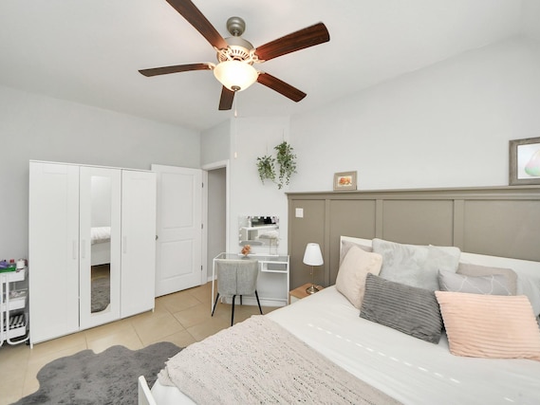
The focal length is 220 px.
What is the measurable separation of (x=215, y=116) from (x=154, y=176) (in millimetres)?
1209

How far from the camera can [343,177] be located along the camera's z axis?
2.55 meters

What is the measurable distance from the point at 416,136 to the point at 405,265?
3.82 ft

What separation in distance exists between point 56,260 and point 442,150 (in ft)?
12.6

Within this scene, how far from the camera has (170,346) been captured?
2206 millimetres

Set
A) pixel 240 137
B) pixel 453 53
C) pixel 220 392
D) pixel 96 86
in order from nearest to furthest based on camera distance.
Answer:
pixel 220 392
pixel 453 53
pixel 96 86
pixel 240 137

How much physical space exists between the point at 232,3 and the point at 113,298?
313cm

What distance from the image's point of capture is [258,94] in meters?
2.52

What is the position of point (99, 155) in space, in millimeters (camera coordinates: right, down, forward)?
(-2286, -633, 2921)

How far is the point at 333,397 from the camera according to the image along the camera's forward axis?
931mm

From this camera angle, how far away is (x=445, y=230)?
1895 millimetres

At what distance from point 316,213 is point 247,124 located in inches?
62.3

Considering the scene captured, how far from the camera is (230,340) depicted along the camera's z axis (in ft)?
4.23

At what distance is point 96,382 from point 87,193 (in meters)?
1.80

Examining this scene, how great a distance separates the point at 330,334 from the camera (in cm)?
142

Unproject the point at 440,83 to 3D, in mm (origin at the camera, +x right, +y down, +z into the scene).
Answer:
(1445, -1006, 1930)

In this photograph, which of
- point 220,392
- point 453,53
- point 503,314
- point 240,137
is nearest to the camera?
point 220,392

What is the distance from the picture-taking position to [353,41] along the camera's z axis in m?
1.68

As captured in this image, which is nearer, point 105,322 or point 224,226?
point 105,322

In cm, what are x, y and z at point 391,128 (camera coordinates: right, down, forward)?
(118, -72, 221)

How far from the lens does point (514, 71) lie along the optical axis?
162 centimetres

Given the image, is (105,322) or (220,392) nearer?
(220,392)

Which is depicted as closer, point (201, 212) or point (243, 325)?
point (243, 325)
